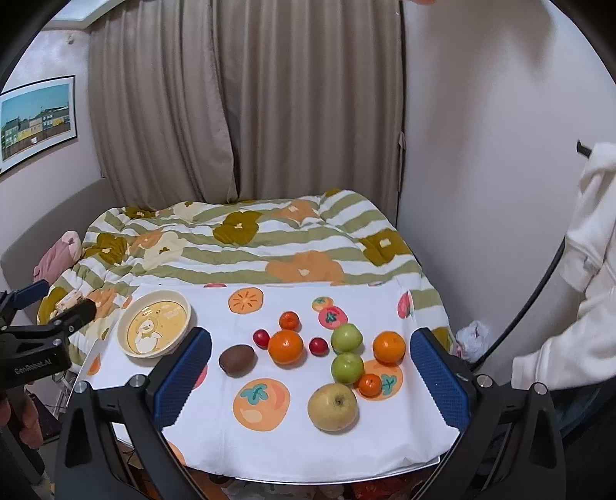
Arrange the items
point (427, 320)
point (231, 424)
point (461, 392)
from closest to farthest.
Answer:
point (461, 392), point (231, 424), point (427, 320)

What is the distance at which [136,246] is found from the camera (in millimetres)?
1021

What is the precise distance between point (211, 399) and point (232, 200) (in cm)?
124.8

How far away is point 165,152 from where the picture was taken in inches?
46.94

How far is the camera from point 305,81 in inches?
40.85

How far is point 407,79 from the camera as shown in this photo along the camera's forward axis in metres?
0.99

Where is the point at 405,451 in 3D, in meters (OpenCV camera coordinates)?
(0.143, 0.275, 0.240)

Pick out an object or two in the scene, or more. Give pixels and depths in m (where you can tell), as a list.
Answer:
- white fruit-print cloth [308,431]: 0.284 m
- brown kiwi [238,358]: 0.360 m
- striped flower quilt [246,239]: 1.044 m
- yellow apple [333,406]: 0.269 m
- white garment [585,269]

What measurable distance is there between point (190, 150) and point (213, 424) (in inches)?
56.43

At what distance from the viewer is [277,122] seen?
1.19 metres

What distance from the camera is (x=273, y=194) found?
4.817ft

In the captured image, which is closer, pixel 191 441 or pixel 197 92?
pixel 191 441

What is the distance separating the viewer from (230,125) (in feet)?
3.82

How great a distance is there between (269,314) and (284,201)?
1.06 metres

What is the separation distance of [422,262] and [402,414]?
105.9 cm

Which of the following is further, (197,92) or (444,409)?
(197,92)

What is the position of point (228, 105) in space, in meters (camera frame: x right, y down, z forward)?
(-0.470, -0.939, 1.119)

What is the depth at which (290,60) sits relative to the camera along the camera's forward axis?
3.205 feet
